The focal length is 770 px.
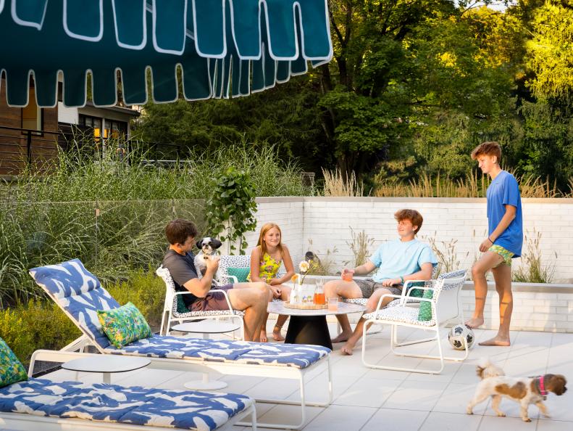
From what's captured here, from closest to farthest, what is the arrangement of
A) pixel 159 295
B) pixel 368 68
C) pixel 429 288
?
pixel 429 288 < pixel 159 295 < pixel 368 68

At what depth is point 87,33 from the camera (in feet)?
9.48

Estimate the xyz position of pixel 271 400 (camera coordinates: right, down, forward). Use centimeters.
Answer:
(-11, 131, 543)

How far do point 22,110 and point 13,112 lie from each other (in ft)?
3.73

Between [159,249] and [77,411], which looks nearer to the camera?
[77,411]

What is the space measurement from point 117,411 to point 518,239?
4.79 m

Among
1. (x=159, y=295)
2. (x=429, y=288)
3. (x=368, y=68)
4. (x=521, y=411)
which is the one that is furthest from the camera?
(x=368, y=68)

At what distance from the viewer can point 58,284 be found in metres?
5.18

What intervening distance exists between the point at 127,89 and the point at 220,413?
108 inches

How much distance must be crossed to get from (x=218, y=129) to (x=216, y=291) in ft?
70.9

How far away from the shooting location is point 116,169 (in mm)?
9156

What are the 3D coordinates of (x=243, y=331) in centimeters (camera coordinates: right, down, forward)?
(-36, 99, 654)

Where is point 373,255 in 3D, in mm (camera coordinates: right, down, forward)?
(860, 398, 7586)

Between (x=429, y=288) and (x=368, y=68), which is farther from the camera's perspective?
(x=368, y=68)

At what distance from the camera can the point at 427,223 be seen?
12.3 meters

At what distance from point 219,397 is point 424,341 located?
13.0 ft

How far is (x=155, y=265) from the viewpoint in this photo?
8.37 m

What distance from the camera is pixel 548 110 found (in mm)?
25062

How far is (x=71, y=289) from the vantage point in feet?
17.4

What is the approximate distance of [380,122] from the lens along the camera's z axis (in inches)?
974

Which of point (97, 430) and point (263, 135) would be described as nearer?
point (97, 430)

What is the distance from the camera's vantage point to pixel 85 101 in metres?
5.64

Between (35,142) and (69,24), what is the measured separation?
17.7 meters
